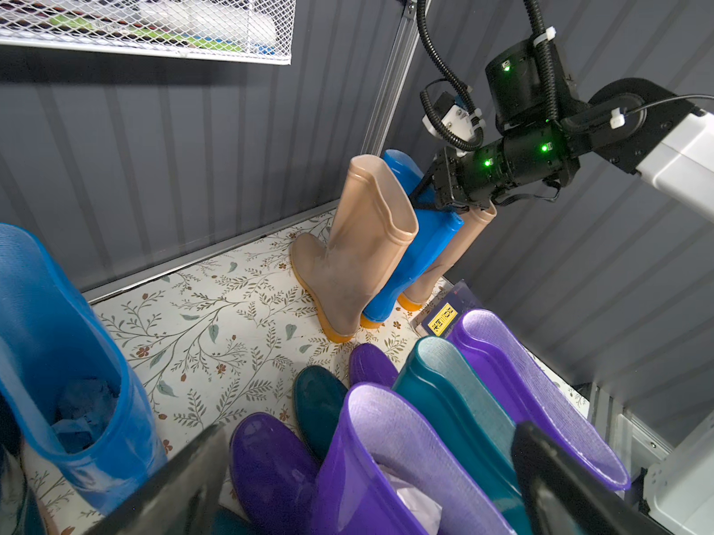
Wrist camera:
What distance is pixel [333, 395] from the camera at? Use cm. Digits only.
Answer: 41.3
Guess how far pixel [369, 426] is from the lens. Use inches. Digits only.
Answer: 7.5
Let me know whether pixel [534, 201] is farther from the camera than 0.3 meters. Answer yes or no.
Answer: yes
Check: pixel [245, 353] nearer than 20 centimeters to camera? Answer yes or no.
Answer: no
